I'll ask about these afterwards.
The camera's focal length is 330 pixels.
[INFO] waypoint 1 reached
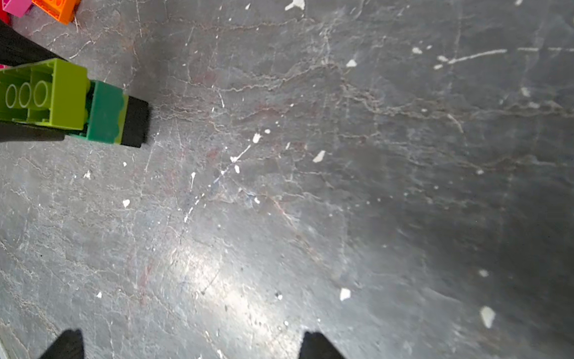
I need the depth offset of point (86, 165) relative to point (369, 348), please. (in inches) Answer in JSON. {"value_in": 3.1}
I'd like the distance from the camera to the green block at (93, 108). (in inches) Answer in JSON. {"value_in": 6.7}
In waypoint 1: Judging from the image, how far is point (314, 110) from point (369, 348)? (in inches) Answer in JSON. {"value_in": 4.2}
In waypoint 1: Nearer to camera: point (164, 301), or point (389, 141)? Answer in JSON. {"value": "point (389, 141)"}
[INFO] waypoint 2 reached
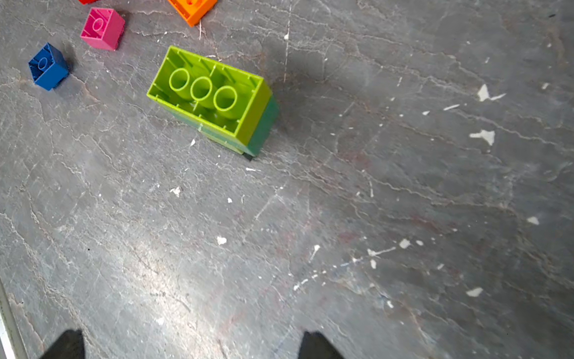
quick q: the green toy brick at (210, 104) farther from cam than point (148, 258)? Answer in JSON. {"value": false}
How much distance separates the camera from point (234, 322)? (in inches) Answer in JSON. {"value_in": 9.0}
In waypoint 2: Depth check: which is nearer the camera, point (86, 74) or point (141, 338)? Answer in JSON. {"value": "point (141, 338)"}
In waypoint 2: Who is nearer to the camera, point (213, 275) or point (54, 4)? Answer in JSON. {"value": "point (213, 275)"}
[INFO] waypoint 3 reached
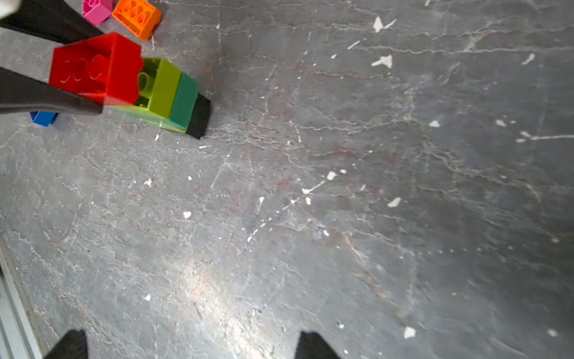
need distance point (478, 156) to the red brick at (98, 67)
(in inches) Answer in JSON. {"value_in": 8.0}
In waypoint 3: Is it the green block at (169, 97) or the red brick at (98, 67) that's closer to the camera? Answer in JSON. {"value": "red brick"}
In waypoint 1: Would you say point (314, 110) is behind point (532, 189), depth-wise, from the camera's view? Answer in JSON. {"value": true}
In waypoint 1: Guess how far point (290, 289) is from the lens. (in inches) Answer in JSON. {"value_in": 7.2}
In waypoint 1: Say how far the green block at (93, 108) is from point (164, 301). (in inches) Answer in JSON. {"value_in": 4.9}
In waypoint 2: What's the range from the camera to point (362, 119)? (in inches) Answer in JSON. {"value_in": 9.5}
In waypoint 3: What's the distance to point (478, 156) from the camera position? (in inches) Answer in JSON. {"value_in": 7.9}
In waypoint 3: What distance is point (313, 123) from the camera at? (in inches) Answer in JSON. {"value_in": 9.2}
